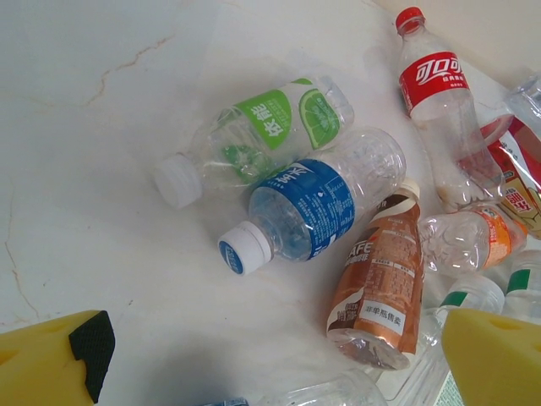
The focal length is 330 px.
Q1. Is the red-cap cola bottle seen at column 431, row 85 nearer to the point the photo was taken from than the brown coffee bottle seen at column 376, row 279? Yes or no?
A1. no

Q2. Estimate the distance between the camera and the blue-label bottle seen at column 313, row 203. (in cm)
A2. 20.9 cm

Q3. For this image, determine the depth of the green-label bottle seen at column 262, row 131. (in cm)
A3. 22.0 cm

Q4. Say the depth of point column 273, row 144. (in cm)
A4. 22.1 cm

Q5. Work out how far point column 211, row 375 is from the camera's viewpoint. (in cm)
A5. 21.0 cm

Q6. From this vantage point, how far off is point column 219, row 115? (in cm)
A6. 22.6 cm

